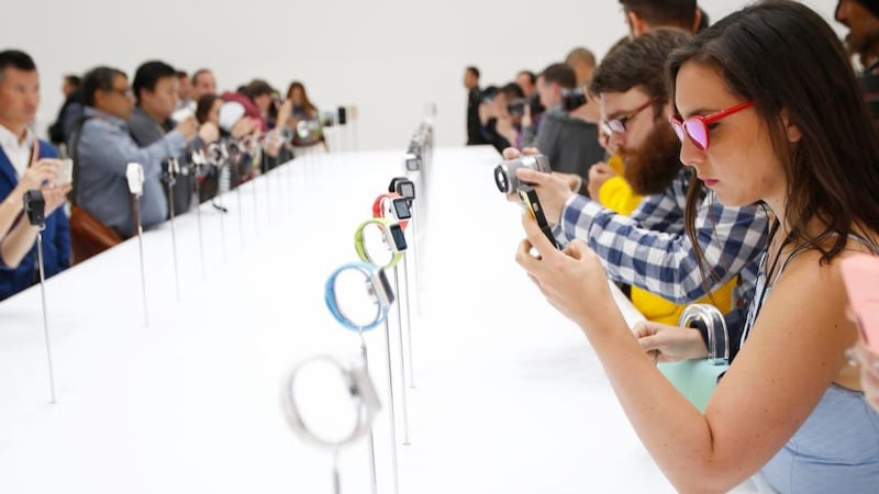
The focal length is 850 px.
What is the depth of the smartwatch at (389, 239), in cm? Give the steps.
Opposite edges: (354, 245), (406, 245)
True size ≈ 5.5 cm
Apparent size = 406 - 354 = 52 px
Distance = focal length × true size / apparent size = 850 × 5.5 / 52 = 89.9 cm
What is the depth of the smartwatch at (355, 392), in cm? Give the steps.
Opposite edges: (282, 401), (380, 401)
True size ≈ 5.9 cm
Apparent size = 380 - 282 = 98 px
Distance = focal length × true size / apparent size = 850 × 5.9 / 98 = 51.2 cm
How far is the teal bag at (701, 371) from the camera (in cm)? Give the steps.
Opposite edges: (718, 310), (679, 392)
True size ≈ 12.2 cm
Apparent size = √((718 - 679)² + (392 - 310)²) = 91 px
Distance = focal length × true size / apparent size = 850 × 12.2 / 91 = 114.0 cm
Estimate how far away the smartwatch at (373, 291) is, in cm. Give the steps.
Opposite edges: (359, 261), (359, 333)
True size ≈ 5.8 cm
Apparent size = 333 - 261 = 72 px
Distance = focal length × true size / apparent size = 850 × 5.8 / 72 = 68.5 cm
